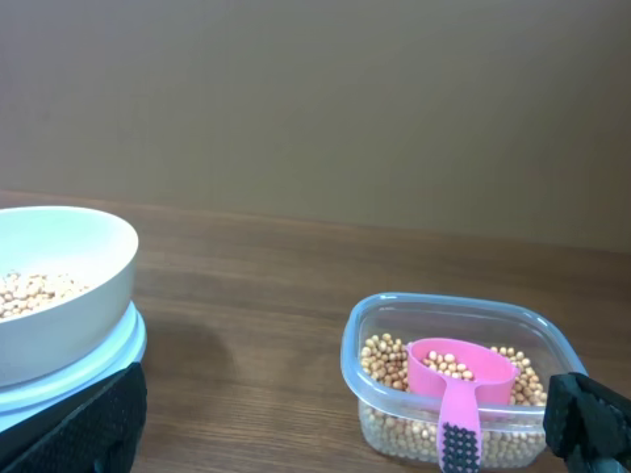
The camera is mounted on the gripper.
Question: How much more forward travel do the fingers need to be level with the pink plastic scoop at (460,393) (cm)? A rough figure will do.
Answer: About 12cm, forward only.

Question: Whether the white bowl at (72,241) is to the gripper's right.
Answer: No

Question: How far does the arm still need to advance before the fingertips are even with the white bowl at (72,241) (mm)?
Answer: 253mm from the fingertips.

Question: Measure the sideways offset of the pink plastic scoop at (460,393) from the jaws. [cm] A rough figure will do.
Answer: 6cm right, approximately.

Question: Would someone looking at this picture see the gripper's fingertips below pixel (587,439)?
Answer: No.

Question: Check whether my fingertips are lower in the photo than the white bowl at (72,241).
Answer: Yes.

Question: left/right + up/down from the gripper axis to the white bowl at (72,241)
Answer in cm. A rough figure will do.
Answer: You'd move 24cm left and 8cm down.

